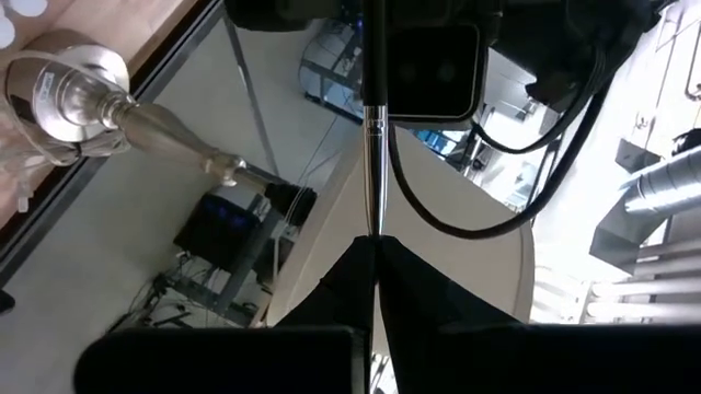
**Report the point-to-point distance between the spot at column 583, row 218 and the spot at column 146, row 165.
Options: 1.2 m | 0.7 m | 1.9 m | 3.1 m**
3.1 m

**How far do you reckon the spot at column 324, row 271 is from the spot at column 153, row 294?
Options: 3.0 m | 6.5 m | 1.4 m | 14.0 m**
3.0 m

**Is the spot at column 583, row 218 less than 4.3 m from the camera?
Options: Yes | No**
Yes

